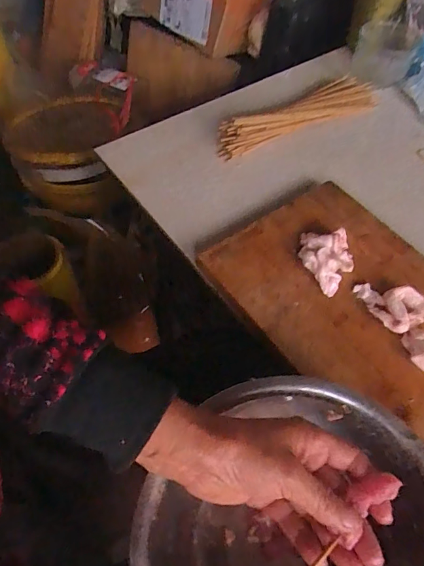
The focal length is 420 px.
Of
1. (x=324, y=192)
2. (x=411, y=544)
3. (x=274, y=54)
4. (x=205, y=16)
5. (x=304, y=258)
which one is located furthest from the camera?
(x=205, y=16)

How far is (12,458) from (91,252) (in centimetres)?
47.0

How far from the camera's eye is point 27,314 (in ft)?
0.885

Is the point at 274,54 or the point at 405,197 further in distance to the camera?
the point at 274,54

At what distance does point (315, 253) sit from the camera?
43.6 centimetres

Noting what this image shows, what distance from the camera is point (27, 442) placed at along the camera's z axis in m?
0.316

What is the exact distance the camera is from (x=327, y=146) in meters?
0.578

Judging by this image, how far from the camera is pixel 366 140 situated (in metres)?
0.592

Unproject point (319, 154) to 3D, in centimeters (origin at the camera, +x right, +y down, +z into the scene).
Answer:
(14.6, -17.4, 57.1)

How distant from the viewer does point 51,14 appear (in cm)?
91.0

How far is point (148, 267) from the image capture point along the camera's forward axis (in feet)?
2.445

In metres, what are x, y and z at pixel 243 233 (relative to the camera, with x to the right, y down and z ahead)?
(0.035, -0.056, 0.475)

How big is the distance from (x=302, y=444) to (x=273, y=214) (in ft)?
0.941

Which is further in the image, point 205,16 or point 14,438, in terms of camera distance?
point 205,16

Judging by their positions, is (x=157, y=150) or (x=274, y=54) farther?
(x=274, y=54)

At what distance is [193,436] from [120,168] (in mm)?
401

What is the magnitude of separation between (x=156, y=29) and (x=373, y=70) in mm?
430

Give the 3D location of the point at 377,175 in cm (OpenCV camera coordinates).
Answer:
(22.3, -14.4, 56.5)

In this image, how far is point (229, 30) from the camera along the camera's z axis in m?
0.753

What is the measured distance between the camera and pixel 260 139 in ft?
1.853

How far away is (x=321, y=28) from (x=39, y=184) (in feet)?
1.818

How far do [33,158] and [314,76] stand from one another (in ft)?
1.588

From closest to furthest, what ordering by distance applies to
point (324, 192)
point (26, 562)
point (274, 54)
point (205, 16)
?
point (26, 562), point (324, 192), point (274, 54), point (205, 16)
